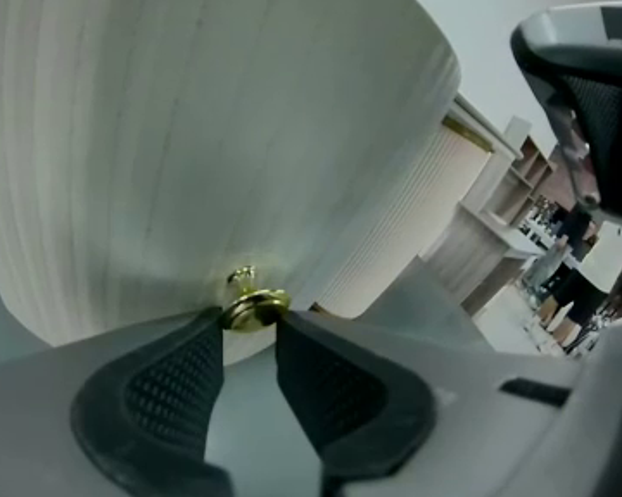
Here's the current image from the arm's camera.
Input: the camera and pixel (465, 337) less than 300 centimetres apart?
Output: yes
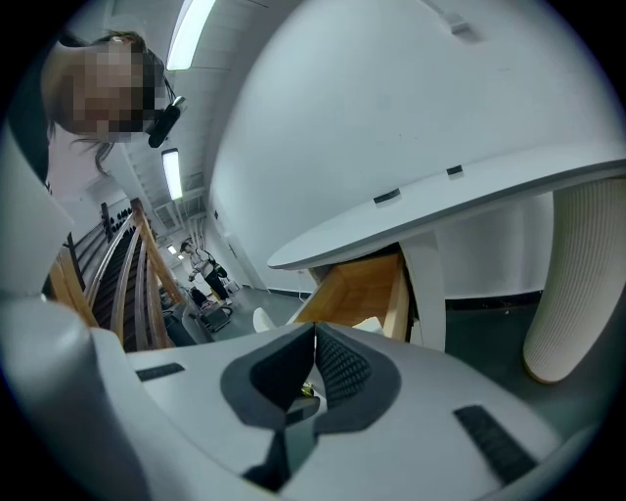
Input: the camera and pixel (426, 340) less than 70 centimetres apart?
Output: yes
